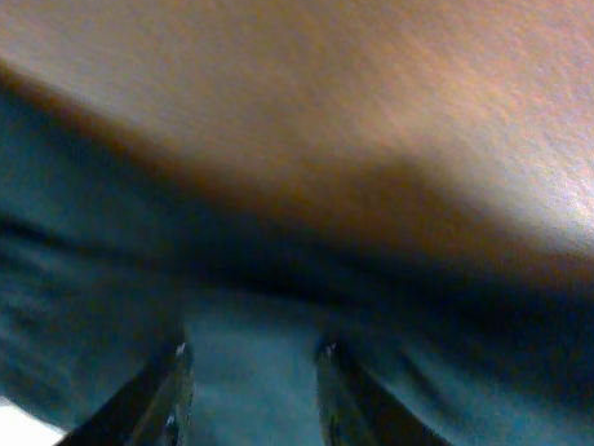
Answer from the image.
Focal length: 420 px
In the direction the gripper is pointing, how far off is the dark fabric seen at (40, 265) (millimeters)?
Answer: Still 62 mm.
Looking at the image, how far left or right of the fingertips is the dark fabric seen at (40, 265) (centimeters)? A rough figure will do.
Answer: 8 cm left, approximately.
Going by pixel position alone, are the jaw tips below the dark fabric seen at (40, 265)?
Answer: Yes.
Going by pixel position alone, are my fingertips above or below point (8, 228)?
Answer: In the image, the fingertips are below point (8, 228).
